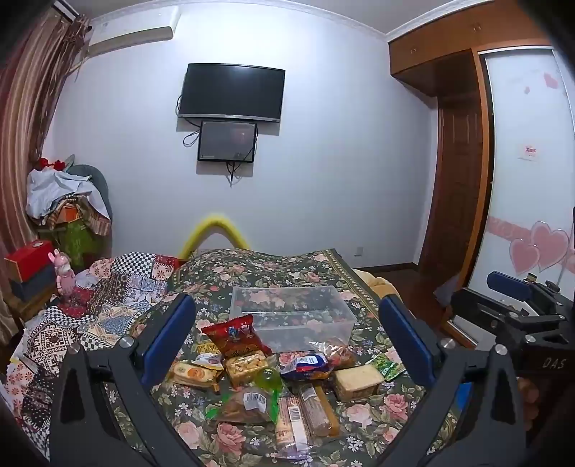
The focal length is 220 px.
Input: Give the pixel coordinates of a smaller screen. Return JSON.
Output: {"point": [227, 140]}
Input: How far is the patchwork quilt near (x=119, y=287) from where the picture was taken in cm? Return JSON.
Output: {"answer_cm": 75.6}
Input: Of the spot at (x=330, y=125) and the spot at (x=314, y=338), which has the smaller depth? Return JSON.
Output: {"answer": "spot at (x=314, y=338)"}
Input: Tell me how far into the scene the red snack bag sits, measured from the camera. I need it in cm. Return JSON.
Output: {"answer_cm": 32.9}
